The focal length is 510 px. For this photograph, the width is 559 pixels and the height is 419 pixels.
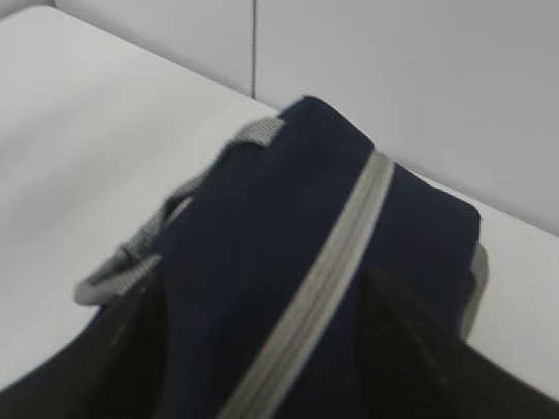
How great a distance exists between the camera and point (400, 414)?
93 mm

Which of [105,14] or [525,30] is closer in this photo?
[525,30]

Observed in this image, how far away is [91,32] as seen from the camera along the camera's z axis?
27.78 inches

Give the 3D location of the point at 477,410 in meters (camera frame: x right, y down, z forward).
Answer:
(0.026, 0.026, 0.068)

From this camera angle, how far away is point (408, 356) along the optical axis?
88 mm

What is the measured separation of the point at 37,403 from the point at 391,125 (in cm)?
48.0

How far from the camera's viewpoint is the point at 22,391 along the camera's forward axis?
0.07 metres

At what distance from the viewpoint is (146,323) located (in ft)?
0.33

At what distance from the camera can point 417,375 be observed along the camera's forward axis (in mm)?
83

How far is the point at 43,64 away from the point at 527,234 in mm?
599

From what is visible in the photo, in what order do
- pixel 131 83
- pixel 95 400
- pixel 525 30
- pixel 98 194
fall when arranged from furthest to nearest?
pixel 131 83 → pixel 98 194 → pixel 525 30 → pixel 95 400

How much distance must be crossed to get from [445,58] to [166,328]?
0.39 m

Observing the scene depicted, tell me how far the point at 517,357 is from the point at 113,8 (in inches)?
24.93

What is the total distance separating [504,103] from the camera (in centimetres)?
43.1

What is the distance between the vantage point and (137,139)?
55.9 cm

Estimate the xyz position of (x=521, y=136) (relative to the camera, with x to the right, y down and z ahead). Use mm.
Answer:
(205, -62, 441)

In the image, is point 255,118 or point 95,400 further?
point 255,118

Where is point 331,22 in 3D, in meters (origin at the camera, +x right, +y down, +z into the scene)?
(0.049, -0.178, 0.484)

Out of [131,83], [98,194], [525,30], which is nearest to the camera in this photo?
[525,30]

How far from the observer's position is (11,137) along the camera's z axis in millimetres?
562

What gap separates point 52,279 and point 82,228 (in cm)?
5.8

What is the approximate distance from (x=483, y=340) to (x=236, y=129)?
327mm

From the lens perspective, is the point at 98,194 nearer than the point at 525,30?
No
